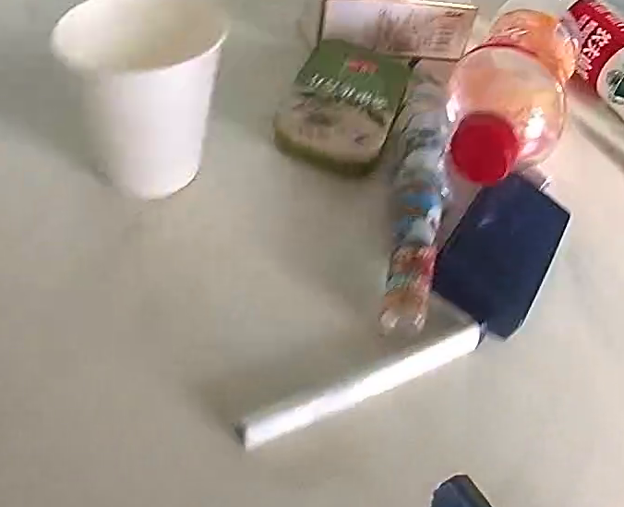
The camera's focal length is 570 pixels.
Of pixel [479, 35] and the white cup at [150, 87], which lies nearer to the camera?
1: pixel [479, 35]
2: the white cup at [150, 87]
2

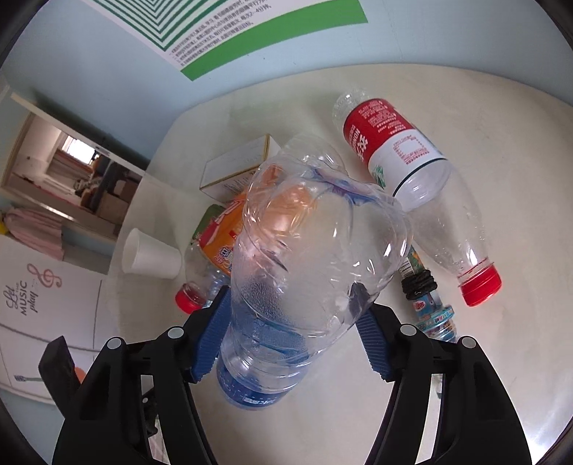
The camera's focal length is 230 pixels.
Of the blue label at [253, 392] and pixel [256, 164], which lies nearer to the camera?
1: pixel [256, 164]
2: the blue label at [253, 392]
2

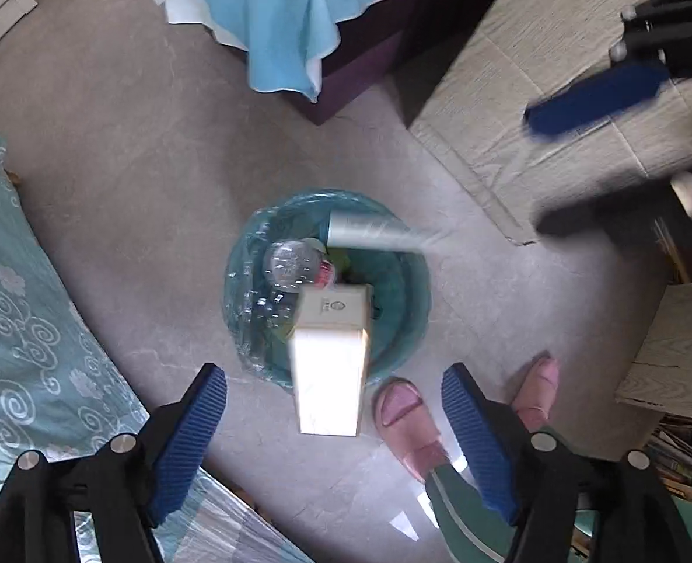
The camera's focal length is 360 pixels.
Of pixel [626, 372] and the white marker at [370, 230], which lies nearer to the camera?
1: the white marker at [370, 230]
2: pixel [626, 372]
1

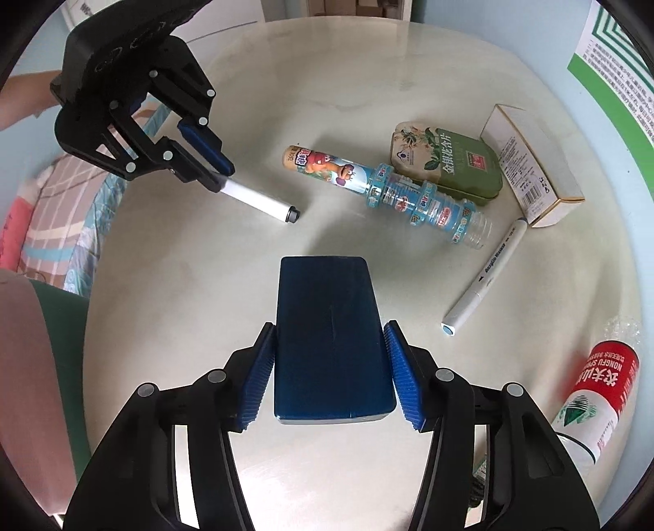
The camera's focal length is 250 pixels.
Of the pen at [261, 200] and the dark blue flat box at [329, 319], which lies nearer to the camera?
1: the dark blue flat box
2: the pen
1

